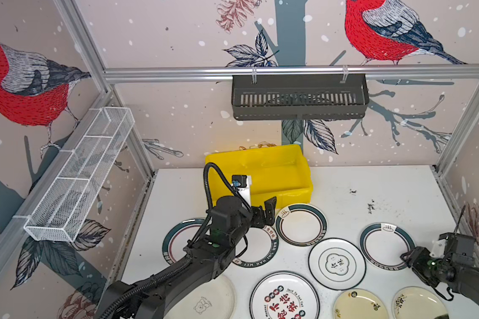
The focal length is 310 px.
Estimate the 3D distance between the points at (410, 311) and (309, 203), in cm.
47.1
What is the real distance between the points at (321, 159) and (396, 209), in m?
0.354
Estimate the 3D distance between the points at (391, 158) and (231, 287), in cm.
81.2
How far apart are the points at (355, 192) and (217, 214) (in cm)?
67.5
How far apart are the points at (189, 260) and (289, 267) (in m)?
0.441
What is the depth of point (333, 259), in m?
0.977
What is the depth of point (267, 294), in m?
0.901
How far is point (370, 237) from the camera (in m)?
1.028
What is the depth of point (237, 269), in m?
0.955
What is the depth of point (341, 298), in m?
0.886
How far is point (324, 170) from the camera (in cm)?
125.3
